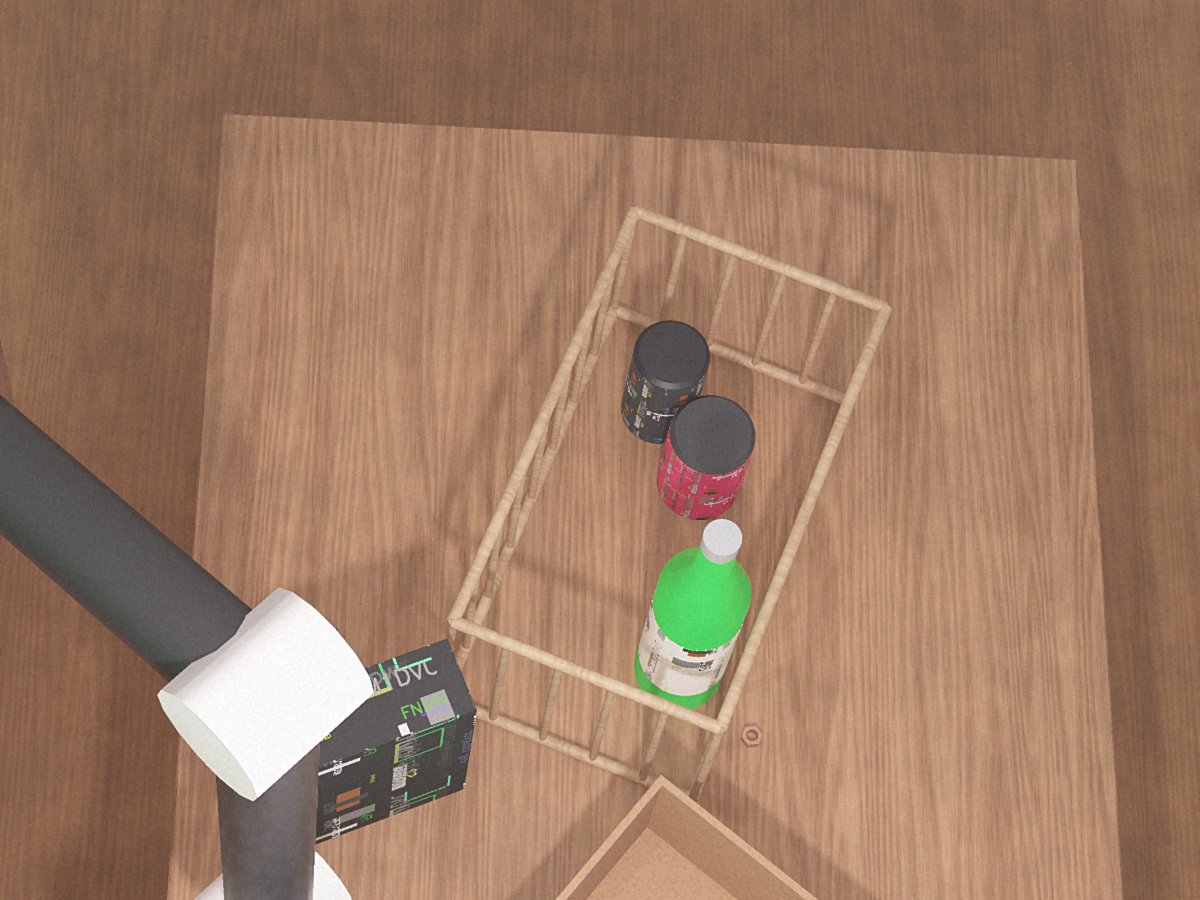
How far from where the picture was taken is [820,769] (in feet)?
8.212

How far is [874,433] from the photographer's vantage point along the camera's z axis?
263.5cm

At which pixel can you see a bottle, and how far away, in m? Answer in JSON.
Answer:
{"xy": [694, 619], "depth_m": 2.332}

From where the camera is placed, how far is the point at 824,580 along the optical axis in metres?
2.573

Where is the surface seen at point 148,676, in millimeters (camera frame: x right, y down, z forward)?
(-492, 247, 3204)

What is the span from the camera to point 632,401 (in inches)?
100.88

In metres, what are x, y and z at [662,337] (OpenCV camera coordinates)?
(0.054, -0.096, 2.518)

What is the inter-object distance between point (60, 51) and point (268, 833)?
1.812 metres

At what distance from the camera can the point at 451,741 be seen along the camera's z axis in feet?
7.635

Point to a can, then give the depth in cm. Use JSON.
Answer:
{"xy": [705, 457], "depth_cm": 249.0}

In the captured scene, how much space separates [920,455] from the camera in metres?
2.631

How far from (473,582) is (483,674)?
199 mm

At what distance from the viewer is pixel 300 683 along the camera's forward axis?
1712 mm

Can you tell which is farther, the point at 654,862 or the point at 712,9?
the point at 712,9

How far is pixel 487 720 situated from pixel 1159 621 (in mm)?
1124

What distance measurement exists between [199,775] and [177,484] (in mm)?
889

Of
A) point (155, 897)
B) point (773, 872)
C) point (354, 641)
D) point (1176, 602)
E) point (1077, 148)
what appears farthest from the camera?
point (1077, 148)

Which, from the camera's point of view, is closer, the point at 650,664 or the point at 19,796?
the point at 650,664

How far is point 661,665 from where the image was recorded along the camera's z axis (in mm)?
2433
